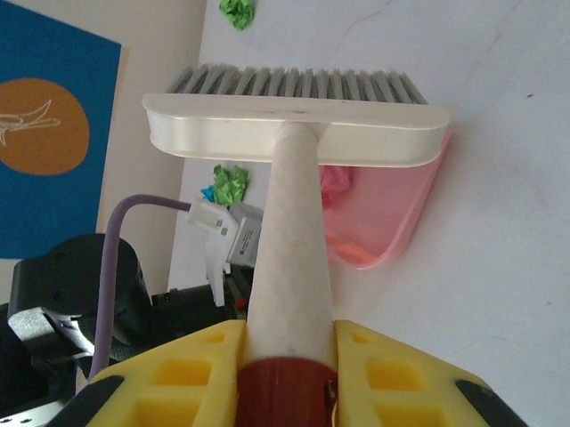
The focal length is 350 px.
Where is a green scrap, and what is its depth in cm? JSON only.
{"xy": [234, 15], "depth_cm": 52.7}
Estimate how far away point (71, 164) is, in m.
0.616
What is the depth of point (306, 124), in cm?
16.2
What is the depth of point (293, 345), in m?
0.077
